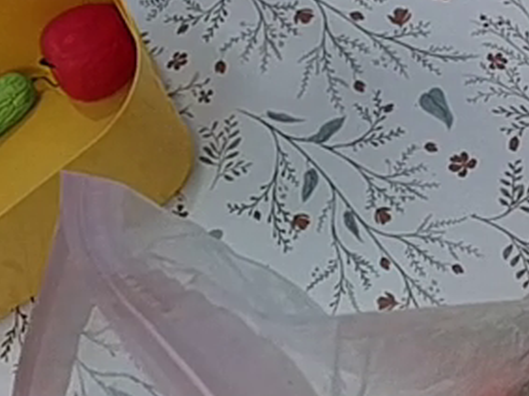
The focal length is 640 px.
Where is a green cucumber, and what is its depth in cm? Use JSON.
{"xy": [4, 99], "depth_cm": 47.9}
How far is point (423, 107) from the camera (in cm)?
42.4
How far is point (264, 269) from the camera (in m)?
0.398
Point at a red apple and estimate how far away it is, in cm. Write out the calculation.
Location: (88, 47)
Endpoints: (53, 70), (130, 31)
Size in pixels = sqrt((130 - 53)^2 + (70 - 31)^2) = 86 px
Real size ≈ 6.4 cm
Distance = focal length * real size / size in pixels = 640 * 6.4 / 86 = 47.6 cm
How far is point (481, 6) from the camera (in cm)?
44.7
